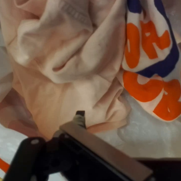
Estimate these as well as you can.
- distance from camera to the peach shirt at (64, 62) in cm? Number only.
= 16.5
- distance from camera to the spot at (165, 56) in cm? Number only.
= 14.1
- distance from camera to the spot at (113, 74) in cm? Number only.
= 17.6
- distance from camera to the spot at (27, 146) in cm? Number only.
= 10.2
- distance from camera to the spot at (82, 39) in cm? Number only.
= 15.7
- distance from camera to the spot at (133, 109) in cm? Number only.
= 22.4
